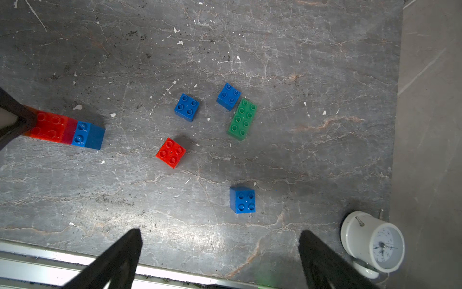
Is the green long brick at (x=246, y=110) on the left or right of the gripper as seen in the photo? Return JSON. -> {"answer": "right"}
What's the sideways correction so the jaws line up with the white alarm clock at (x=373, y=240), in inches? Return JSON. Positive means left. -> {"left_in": -9.7}
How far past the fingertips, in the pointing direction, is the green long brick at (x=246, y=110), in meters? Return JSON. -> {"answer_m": 0.219}
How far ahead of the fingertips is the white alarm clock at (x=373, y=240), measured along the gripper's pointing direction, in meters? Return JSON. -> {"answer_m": 0.112}
